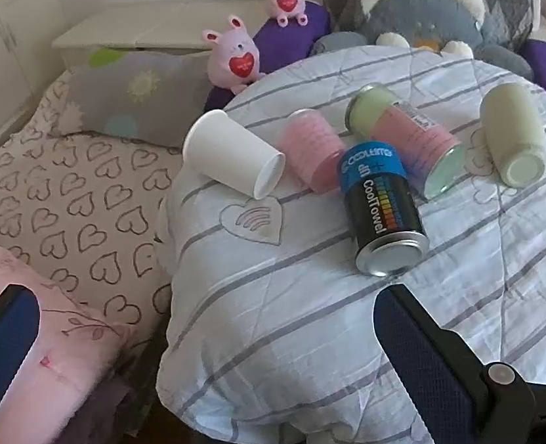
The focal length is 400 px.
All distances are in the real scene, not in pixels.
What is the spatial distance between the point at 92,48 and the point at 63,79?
0.174 m

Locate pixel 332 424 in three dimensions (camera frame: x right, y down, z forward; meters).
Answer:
(0.055, 0.170, 0.309)

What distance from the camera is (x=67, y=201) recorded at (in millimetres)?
1037

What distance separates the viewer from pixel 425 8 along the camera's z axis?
913mm

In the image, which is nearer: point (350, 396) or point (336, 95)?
point (350, 396)

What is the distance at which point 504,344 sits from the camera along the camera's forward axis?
0.955 ft

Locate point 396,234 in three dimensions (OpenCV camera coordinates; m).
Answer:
(0.097, 0.012, 0.308)

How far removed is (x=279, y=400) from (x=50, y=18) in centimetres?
209.3

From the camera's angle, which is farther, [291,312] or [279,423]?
[279,423]

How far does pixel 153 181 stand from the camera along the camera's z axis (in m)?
1.067

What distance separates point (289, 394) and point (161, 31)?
4.477 feet

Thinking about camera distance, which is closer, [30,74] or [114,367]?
[114,367]

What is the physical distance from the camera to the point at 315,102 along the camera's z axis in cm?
52.0

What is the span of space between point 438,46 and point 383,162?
2.573 feet

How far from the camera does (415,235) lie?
311 millimetres

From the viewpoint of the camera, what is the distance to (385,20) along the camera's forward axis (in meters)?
0.967

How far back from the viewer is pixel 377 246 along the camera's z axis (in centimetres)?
31.5

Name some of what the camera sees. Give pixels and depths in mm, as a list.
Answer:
- round table (441, 298): 329 mm
- pink cup (312, 149): 390 mm
- white paper cup (231, 154): 389 mm
- pale green cup (512, 133): 373 mm
- heart-print sheet (75, 213): 1012 mm
